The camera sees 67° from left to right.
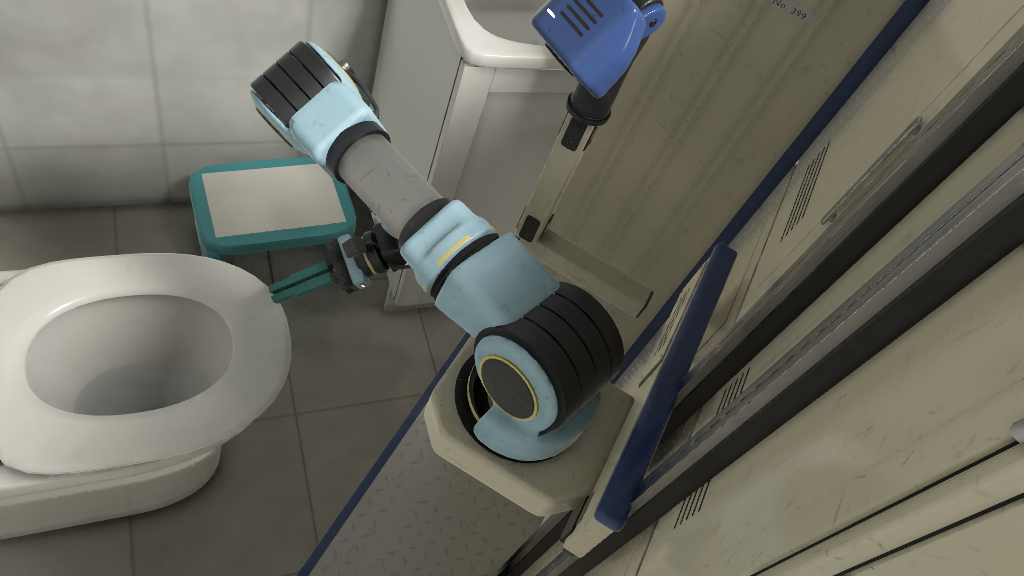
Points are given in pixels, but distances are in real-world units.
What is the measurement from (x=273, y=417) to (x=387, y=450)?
30.4cm

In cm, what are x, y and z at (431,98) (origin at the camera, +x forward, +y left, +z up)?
(137.5, 14.4, 33.9)

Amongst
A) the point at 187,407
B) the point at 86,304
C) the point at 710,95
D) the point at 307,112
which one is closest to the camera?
the point at 307,112

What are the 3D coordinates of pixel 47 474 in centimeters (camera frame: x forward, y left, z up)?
(108.5, 65.6, -26.3)

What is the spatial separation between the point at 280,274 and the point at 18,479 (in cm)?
84.4

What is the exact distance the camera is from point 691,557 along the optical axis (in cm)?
56.6

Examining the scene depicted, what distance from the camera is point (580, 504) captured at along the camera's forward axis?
31.90 inches

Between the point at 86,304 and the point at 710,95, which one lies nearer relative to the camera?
the point at 710,95

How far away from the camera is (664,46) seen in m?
1.060

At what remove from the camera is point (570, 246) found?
1.004 metres

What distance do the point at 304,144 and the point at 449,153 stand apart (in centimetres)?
57.7

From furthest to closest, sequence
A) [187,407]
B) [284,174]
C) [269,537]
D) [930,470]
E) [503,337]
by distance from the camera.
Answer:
[284,174] > [269,537] > [187,407] > [503,337] > [930,470]

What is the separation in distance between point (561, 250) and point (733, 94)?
333 millimetres

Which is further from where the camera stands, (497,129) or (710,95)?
(497,129)

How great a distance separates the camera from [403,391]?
176.4 cm

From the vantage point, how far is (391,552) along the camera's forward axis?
1.398 meters

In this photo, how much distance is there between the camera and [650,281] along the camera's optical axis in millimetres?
1376

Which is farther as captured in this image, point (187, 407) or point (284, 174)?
point (284, 174)

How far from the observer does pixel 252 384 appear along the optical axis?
3.991 feet

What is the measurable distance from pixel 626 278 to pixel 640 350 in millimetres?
539

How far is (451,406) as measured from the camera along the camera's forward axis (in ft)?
2.662

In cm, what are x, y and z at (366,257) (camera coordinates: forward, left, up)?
(116.6, 22.1, 4.6)

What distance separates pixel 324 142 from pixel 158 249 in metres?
1.176
